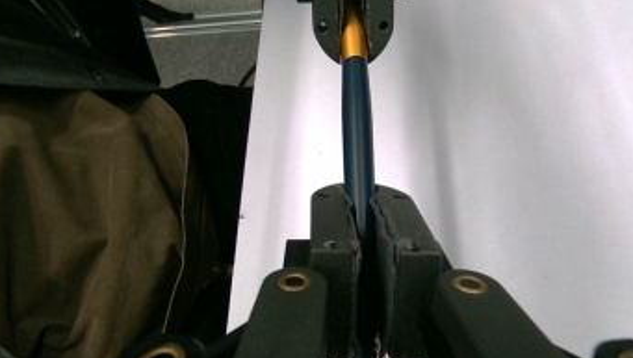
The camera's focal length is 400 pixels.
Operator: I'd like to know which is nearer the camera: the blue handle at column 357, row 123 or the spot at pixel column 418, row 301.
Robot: spot at pixel column 418, row 301
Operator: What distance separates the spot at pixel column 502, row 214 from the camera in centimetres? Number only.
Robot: 20.7
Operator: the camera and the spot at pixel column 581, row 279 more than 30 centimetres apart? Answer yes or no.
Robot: No.
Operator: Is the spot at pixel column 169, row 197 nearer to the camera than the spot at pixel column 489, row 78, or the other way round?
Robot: spot at pixel column 489, row 78
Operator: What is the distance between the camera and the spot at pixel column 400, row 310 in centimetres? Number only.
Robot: 7.5
